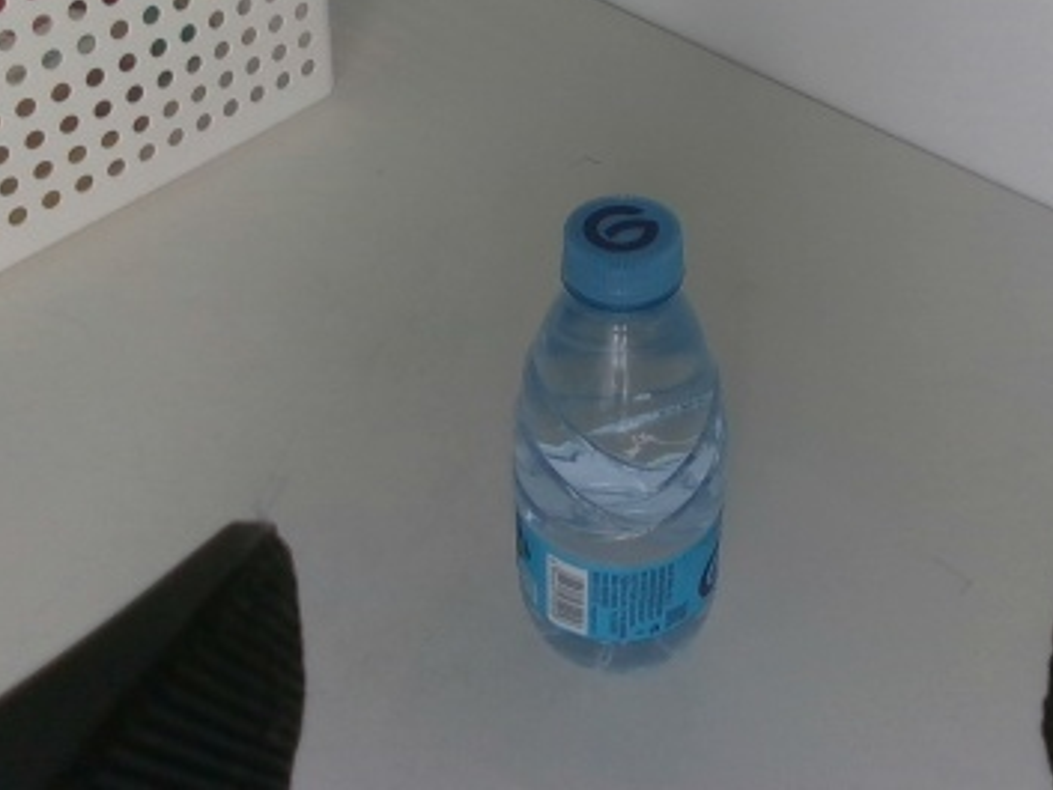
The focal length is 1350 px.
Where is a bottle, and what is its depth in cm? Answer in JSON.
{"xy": [621, 400], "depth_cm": 36.7}
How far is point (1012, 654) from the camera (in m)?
0.458
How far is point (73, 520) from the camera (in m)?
0.497
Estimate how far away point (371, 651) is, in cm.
45.8
